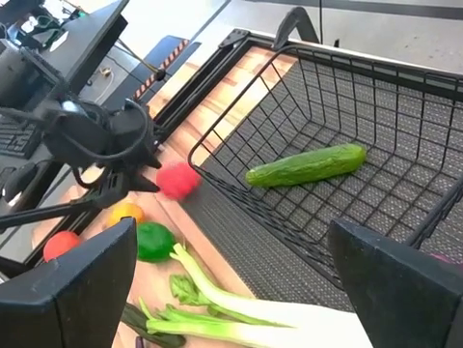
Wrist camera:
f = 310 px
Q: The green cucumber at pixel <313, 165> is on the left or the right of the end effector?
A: Right
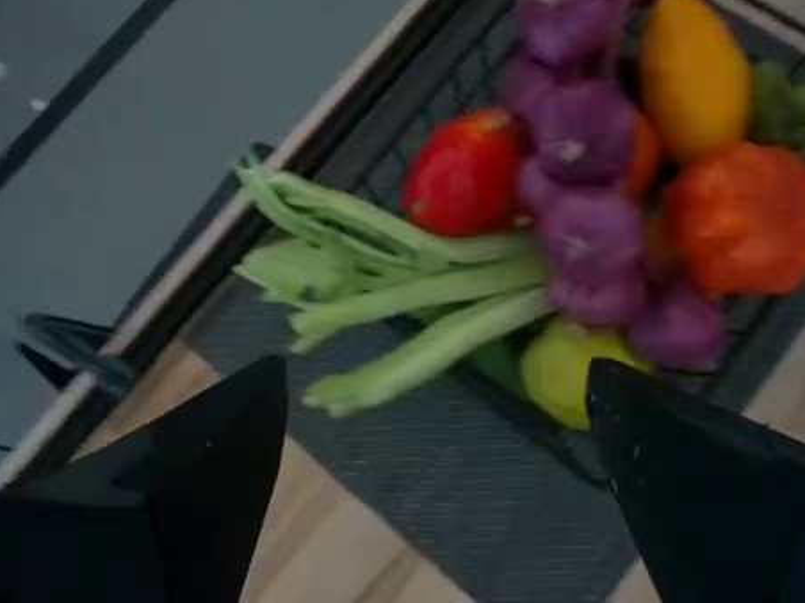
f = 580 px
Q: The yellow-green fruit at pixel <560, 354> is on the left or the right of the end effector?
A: Right
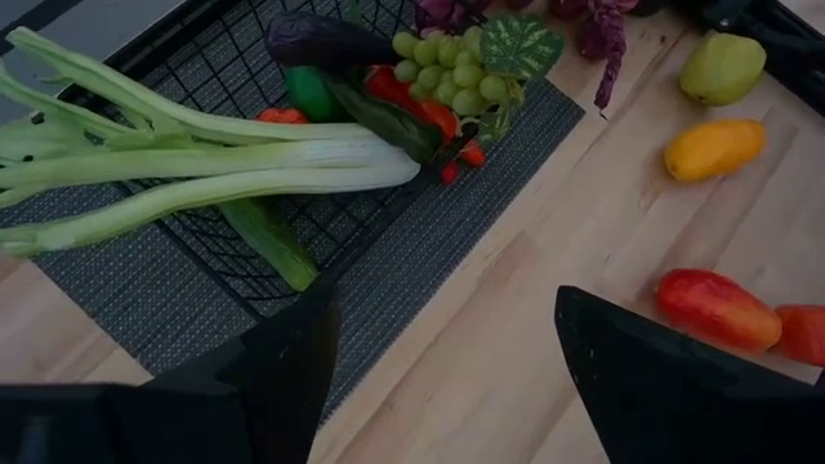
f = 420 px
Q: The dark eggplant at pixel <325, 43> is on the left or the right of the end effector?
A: Left
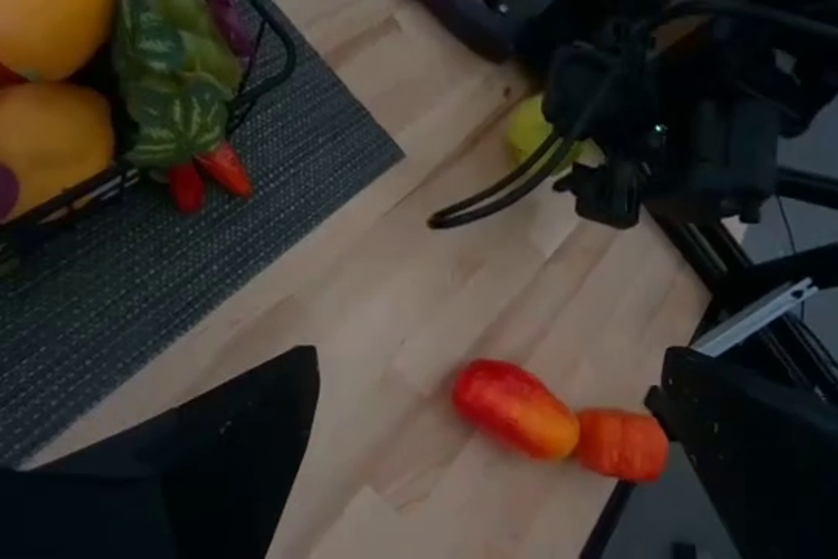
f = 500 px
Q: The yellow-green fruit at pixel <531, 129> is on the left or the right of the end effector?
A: Right
